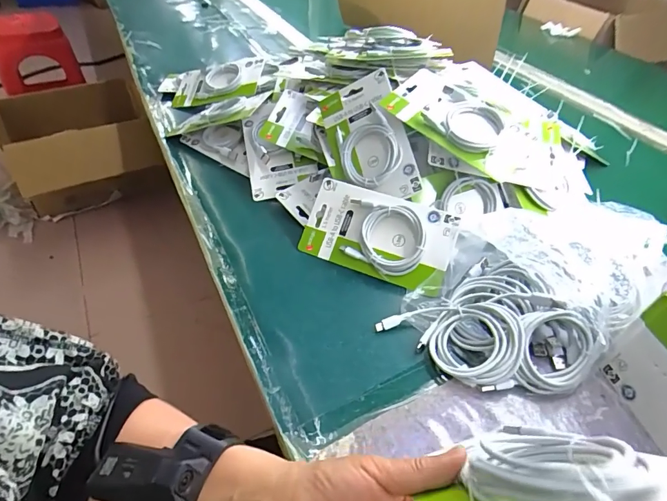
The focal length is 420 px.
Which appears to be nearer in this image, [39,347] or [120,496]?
[120,496]

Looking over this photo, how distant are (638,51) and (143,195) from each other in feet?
5.954

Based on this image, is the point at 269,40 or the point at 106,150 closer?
the point at 269,40

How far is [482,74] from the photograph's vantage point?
31.75 inches

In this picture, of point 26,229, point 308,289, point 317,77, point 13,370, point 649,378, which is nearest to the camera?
point 13,370

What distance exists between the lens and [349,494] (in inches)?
9.46

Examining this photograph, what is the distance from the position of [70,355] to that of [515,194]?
516 mm

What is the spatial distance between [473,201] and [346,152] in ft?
0.581

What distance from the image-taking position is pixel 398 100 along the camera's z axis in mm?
525

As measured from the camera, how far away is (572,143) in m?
0.661

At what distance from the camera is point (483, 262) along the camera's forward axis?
0.494 meters

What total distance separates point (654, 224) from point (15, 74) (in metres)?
2.672

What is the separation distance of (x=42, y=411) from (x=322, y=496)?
19.2cm

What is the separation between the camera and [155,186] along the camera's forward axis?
65.70 inches

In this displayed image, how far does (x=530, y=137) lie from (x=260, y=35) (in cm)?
91.0

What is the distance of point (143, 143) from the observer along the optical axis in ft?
5.100

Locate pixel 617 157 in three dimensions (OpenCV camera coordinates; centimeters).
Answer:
(51.9, -17.0, 76.1)

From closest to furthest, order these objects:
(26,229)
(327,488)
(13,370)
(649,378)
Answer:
(327,488)
(13,370)
(649,378)
(26,229)

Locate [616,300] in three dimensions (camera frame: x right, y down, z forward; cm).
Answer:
(28.2, 5.0, 41.5)

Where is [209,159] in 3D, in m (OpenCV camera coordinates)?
(-0.203, -0.149, 0.682)

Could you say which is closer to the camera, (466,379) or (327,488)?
(327,488)

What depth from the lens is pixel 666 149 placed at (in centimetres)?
79.1

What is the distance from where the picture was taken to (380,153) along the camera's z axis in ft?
1.740
